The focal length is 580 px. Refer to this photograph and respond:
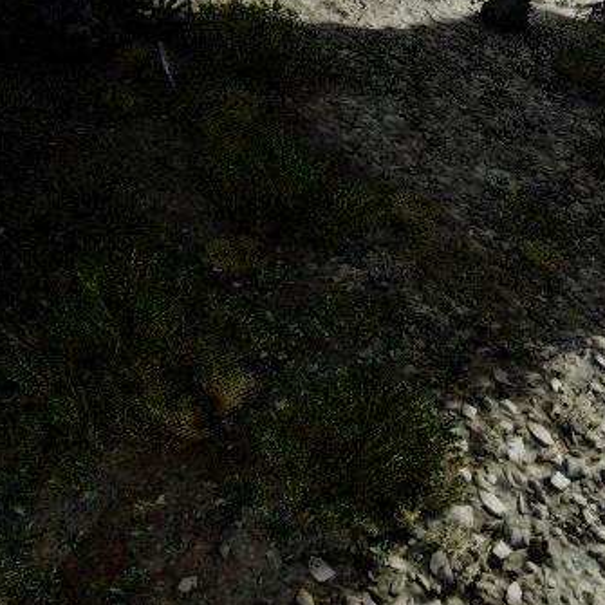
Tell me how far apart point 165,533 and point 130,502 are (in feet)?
1.12

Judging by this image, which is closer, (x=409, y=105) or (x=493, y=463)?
(x=493, y=463)

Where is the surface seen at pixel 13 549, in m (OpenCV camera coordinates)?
(-1.93, 1.66, 3.66)

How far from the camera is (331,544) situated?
382 centimetres

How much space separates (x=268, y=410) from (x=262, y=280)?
5.06 ft

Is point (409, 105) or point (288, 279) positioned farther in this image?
point (409, 105)

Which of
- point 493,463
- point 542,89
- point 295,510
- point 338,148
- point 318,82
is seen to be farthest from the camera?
point 542,89

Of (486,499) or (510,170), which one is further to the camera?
(510,170)

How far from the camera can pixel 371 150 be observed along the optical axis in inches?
336

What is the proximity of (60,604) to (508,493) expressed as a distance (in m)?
3.36

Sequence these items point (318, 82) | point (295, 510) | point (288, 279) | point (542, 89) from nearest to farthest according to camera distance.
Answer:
point (295, 510), point (288, 279), point (318, 82), point (542, 89)

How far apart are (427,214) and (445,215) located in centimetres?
22

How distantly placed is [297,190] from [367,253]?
106 centimetres

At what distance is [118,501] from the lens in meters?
3.88

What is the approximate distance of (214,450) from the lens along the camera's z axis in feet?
13.8

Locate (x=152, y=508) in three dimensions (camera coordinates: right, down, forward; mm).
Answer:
(-1046, 1450, 3855)

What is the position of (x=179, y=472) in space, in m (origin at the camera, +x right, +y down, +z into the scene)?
(-0.88, 1.24, 4.00)

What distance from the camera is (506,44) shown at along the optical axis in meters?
13.8

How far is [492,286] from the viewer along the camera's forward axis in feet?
21.2

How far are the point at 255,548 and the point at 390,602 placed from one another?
3.22ft

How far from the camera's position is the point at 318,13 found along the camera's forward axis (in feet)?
40.0

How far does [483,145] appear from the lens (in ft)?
30.9

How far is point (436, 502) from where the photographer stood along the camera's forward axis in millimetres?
4081
